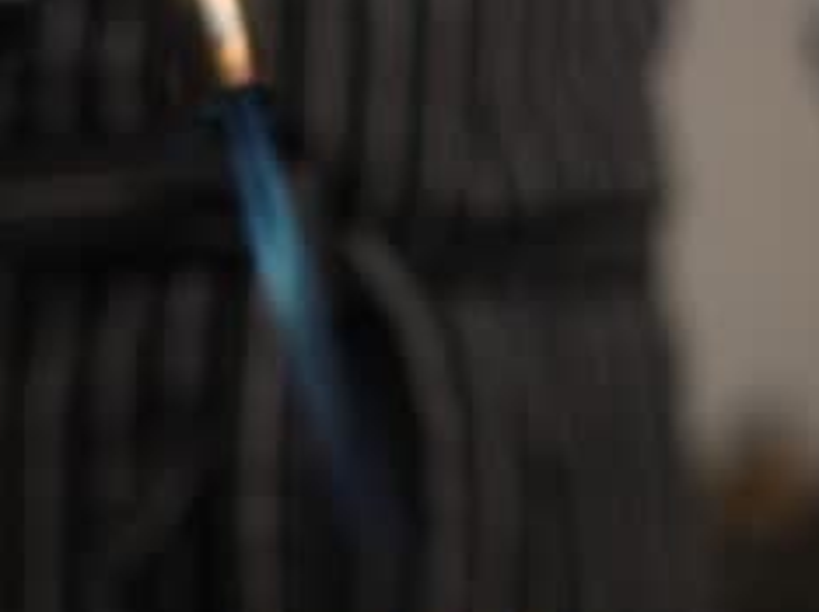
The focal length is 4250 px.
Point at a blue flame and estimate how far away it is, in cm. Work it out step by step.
Location: (299, 306)
Opposite edges: (232, 92), (383, 529)
Size in the image = sqrt((383 - 232)**2 + (529 - 92)**2) = 462 px
Actual size ~ 13.4 cm
Depth = focal length * actual size / size in the image = 4250 * 13.4 / 462 = 123.3 cm
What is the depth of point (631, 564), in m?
1.442
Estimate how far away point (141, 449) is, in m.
1.363
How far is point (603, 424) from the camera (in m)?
1.441
